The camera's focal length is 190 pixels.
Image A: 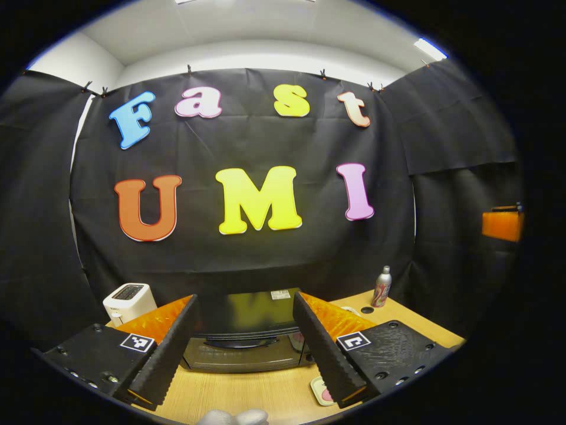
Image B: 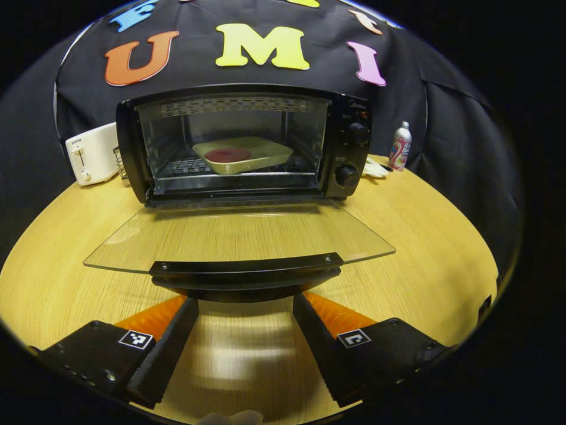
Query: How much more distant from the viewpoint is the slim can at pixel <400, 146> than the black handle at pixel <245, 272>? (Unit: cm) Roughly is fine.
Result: By about 35 cm.
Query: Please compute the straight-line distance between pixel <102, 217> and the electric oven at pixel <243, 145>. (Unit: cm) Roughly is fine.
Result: It comes to 28 cm.
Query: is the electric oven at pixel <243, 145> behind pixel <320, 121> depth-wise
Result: yes
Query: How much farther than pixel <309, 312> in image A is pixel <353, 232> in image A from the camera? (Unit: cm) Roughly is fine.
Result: Approximately 69 cm.
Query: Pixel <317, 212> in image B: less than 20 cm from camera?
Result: no
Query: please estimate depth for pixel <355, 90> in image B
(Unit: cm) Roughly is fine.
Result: Its depth is about 56 cm.
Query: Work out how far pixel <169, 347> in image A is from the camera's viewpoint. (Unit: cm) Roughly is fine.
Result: 6 cm.
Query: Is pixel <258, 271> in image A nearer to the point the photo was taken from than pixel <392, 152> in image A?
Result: yes
